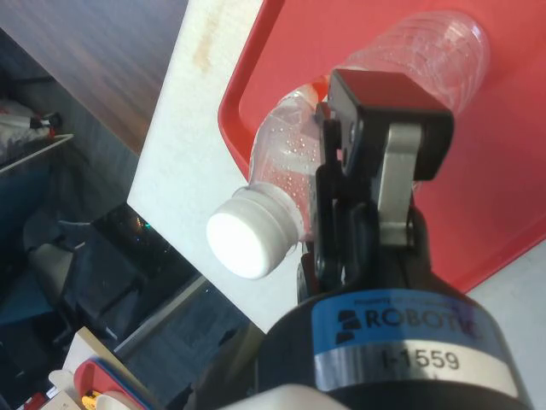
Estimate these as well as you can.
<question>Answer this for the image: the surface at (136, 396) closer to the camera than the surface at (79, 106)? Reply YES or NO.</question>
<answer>YES</answer>
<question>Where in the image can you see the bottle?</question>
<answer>(290, 163)</answer>
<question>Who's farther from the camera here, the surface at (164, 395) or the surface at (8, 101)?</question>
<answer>the surface at (164, 395)</answer>
